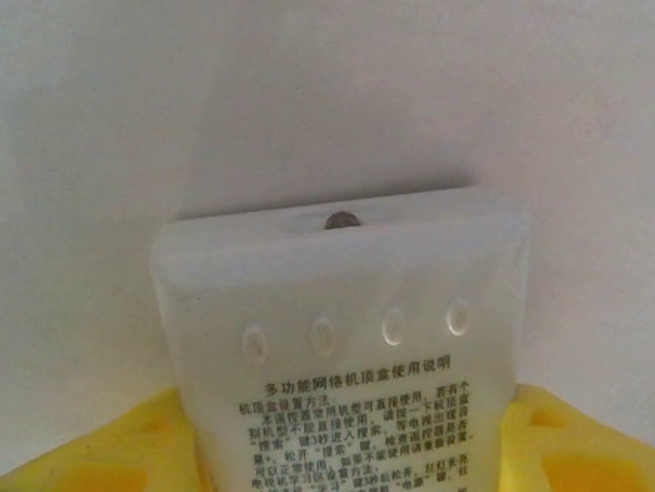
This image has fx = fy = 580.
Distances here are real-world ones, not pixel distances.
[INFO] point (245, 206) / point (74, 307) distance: 2.8 cm
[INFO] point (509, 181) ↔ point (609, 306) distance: 3.5 cm
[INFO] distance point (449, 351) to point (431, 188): 2.4 cm
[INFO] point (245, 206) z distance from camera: 8.0 cm
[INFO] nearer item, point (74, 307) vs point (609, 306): Point (74, 307)
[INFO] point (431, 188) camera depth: 8.5 cm
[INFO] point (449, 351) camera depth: 7.7 cm
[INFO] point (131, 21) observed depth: 6.6 cm
